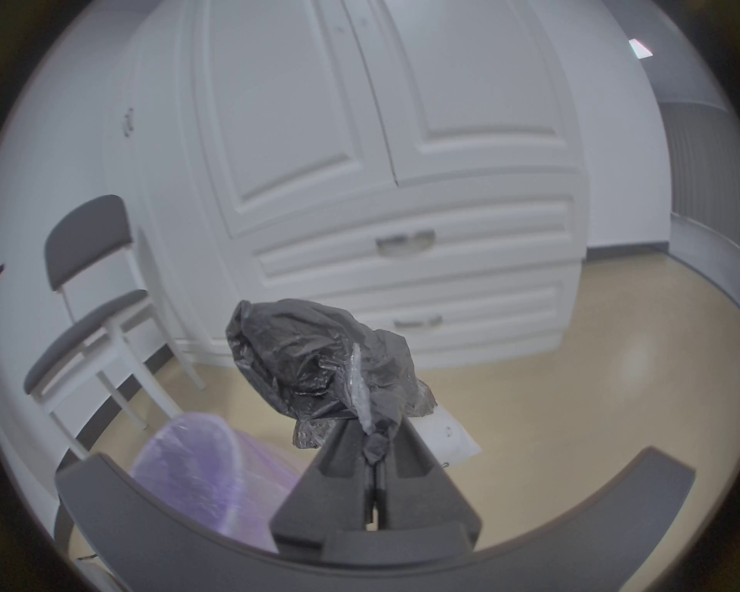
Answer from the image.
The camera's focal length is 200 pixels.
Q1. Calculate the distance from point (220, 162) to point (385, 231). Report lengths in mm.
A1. 408 millimetres.

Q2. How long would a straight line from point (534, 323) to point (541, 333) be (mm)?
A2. 46 millimetres.

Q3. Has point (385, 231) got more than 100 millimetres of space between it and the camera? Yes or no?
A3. Yes.

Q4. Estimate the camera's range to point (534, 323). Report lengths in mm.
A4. 395 millimetres.

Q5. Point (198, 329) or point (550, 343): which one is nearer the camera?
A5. Point (550, 343).

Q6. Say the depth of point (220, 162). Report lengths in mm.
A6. 329 millimetres.

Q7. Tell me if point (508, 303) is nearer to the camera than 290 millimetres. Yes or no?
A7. No.

